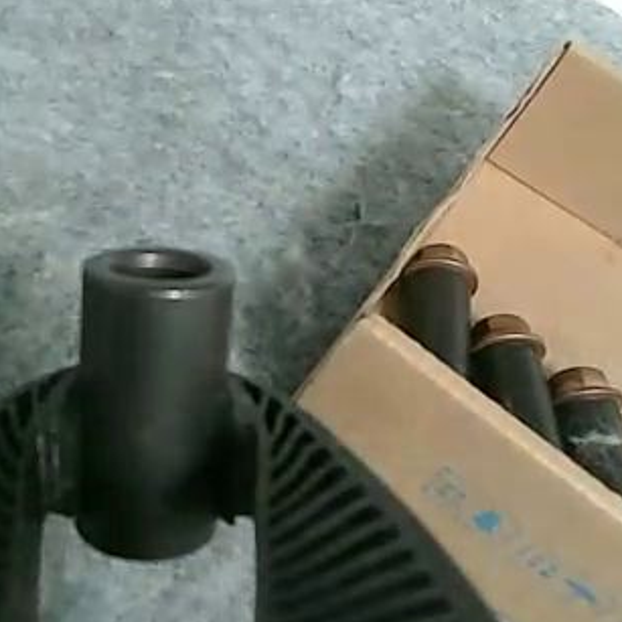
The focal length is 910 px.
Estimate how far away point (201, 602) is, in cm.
18.3
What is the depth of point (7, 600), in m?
0.090
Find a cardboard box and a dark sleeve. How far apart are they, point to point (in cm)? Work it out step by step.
Cardboard box: at (580, 533), depth ~ 17.0 cm
Dark sleeve: at (157, 343), depth ~ 11.3 cm
Gap across the image ~ 8.7 cm
Depth gap = 17.0 - 11.3 = 5.7 cm
Distance = sqrt(gap across the image**2 + depth gap**2) = sqrt(8.7**2 + 5.7**2) = 10.4 cm
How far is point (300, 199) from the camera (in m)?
0.264
